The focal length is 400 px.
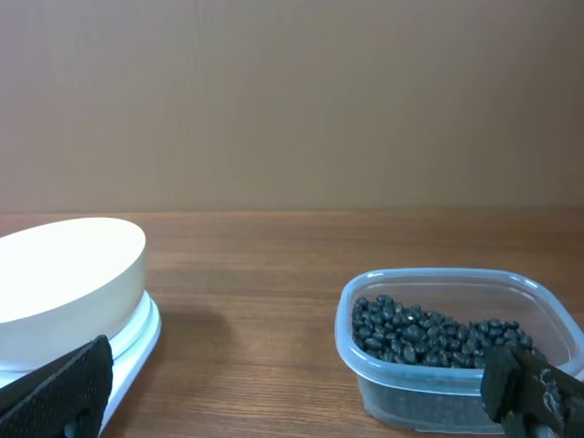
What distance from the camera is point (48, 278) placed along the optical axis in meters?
0.388

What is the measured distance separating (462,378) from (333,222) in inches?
14.90

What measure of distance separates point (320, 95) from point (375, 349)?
39.3cm

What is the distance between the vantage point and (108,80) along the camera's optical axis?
60.3cm

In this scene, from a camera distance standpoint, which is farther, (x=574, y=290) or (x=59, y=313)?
(x=574, y=290)

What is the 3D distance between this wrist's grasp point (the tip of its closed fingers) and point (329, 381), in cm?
25.0

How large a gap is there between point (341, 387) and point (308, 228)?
0.288 meters

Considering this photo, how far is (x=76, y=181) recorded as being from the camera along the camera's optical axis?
2.267 ft

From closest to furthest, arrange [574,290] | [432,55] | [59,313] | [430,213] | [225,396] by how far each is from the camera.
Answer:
1. [59,313]
2. [225,396]
3. [574,290]
4. [432,55]
5. [430,213]

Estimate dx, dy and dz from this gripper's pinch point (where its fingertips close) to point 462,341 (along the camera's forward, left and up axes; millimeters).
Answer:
(194, -125, -56)

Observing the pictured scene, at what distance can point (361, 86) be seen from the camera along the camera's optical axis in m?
0.546

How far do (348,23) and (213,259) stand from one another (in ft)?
1.169

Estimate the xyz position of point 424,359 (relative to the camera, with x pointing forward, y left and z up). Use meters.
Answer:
(0.265, -0.090, -0.096)

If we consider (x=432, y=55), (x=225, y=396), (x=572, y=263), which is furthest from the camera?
(x=432, y=55)

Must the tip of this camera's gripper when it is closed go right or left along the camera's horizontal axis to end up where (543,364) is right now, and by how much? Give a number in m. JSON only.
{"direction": "right", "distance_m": 0.048}

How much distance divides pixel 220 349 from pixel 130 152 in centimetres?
41.4

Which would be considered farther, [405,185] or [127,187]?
[127,187]

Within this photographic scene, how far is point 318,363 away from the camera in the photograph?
1.121 feet

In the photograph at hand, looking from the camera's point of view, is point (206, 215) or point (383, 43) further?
point (206, 215)

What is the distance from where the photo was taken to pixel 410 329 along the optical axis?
11.29 inches

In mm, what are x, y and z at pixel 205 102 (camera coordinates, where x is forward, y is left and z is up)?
(593, 130, 174)

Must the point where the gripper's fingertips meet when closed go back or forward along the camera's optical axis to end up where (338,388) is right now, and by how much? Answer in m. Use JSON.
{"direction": "forward", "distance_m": 0.219}

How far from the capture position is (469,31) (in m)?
0.495

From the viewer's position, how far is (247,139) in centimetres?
60.7

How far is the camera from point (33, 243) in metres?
0.389

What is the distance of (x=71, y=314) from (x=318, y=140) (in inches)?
16.14

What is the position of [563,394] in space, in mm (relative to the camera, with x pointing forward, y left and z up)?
(68, -48, -31)
